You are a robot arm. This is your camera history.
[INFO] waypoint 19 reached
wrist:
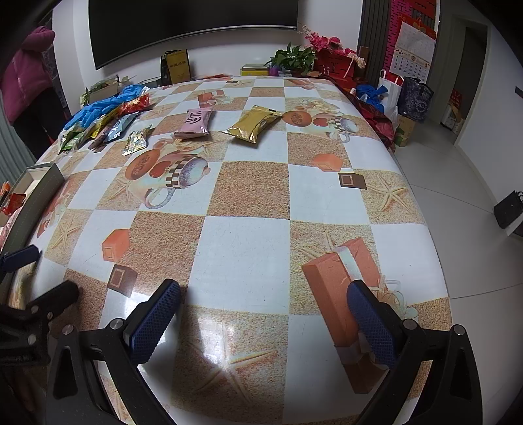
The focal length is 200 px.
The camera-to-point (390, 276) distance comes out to 11.0cm.
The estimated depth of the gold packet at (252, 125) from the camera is 19.4cm.
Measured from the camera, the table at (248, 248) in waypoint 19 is 12.7cm away.
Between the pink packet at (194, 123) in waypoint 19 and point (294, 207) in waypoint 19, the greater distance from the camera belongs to the pink packet at (194, 123) in waypoint 19.
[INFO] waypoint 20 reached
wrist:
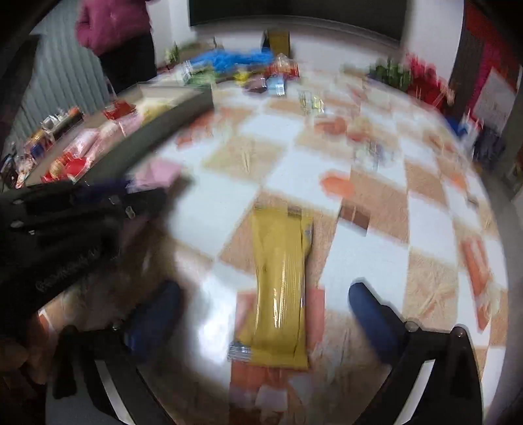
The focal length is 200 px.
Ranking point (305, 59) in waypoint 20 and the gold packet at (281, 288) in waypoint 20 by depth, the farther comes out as point (305, 59) in waypoint 20.
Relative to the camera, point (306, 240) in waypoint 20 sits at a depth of 11.3cm.
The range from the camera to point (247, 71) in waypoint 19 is 97.5cm.
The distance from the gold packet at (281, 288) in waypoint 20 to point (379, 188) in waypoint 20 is 12.8cm.
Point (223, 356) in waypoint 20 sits 8.7cm from the camera.
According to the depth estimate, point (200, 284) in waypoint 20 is 11.0cm from the camera.
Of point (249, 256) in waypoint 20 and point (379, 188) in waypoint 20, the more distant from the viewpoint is point (379, 188) in waypoint 20.
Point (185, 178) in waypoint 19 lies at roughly 16.8cm from the camera.
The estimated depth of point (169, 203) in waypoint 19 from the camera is 15.0cm.
